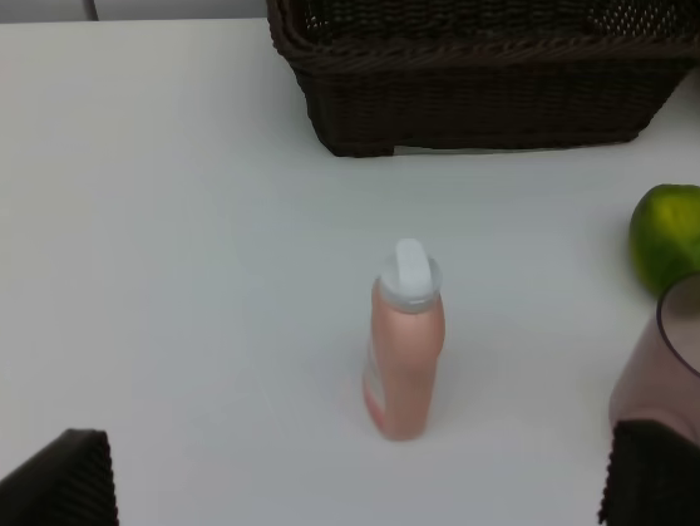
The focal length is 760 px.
After a horizontal flip of this photo, the mauve cup would be on which side of the gripper: right or left?
A. left
B. right
A
True or false: from the camera, it is false that the green fruit at (681, 226) is left of the pink bottle at (405, 345)?
A. true
B. false
A
Suppose a pointer is wrongly resting on the green fruit at (681, 226) instead of the pink bottle at (405, 345). To fix it, should it slide left or right in the picture?
A. right
B. left
B
To centre the mauve cup by extending the frame, which side should I extend, right or left?
A. right
B. left
A
